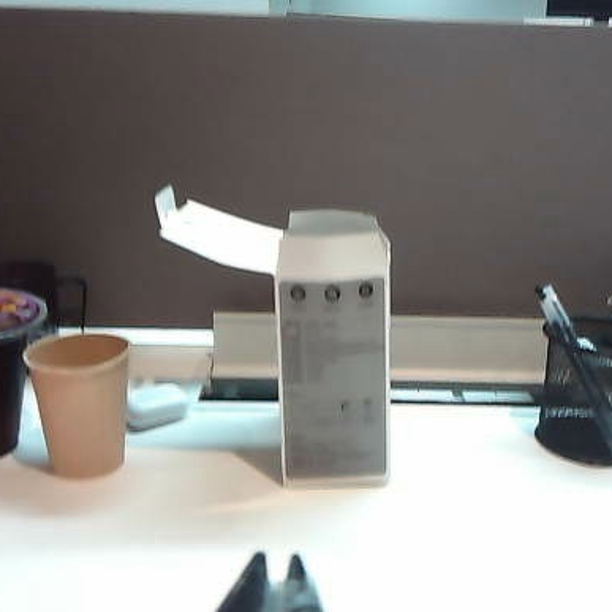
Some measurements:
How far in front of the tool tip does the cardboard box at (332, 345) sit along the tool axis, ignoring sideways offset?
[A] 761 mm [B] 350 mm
[B]
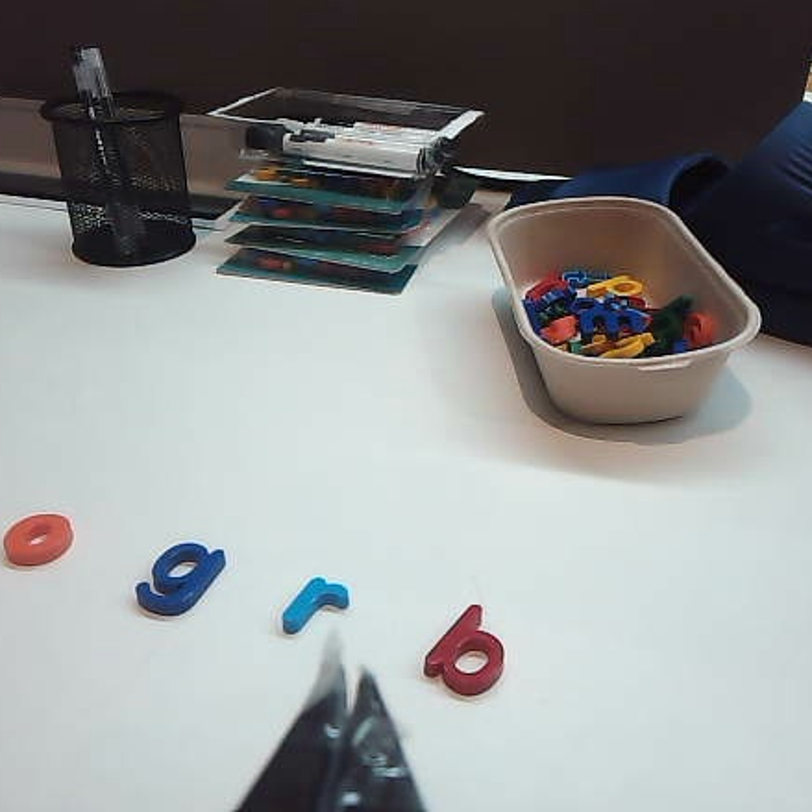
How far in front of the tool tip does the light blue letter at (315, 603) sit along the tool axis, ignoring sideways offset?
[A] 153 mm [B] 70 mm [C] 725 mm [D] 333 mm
[A]
